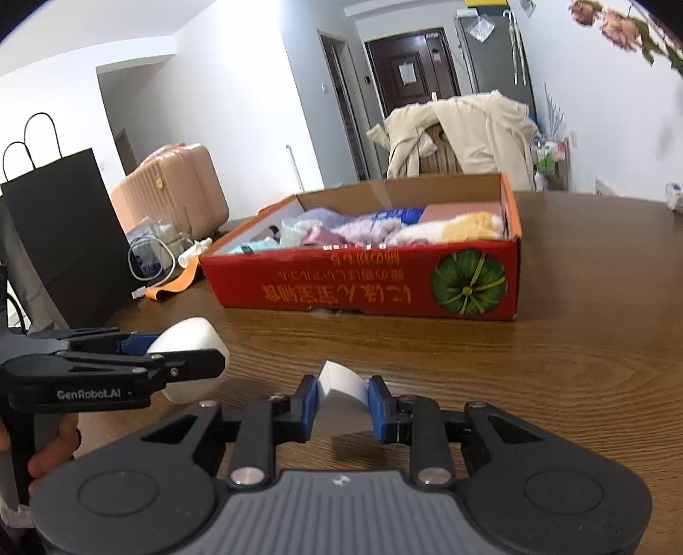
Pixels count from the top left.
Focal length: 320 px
- Which lies at the greater depth: the box @ <367, 284> or the pink suitcase @ <171, 188>?
- the pink suitcase
- Which lies at the greater depth: point <185, 197> or the small white foam wedge @ <342, 395>?
- point <185, 197>
- Range to point <278, 188> (centimeters)?
- 301.6 cm
- Which object lies further away from the lens, point <362, 334> or point <559, 105>?
- point <559, 105>
- Along the viewing direction, how far away is point <125, 96> (centimeters)?
- 280.4 cm
- I want to know how far the box @ <367, 284> is from point <335, 357>. [centimeters]
- 6.6 cm
- Judging from the image, how far is point <185, 197> from the pink suitcase @ <171, 188> (centimeters)?
- 4.1 cm
